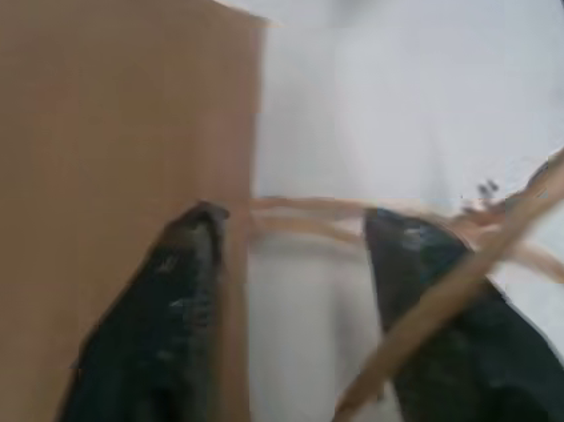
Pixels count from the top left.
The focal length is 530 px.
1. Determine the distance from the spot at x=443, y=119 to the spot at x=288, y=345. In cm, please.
8.5 centimetres
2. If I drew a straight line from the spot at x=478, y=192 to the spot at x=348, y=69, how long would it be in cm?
5.8 centimetres
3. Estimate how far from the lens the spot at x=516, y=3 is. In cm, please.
18.6 centimetres
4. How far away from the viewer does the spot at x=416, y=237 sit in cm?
8.8 centimetres
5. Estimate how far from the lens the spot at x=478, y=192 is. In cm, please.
15.2 centimetres
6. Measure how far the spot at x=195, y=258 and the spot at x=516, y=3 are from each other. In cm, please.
16.4 centimetres
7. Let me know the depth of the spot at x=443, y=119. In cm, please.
16.5 centimetres
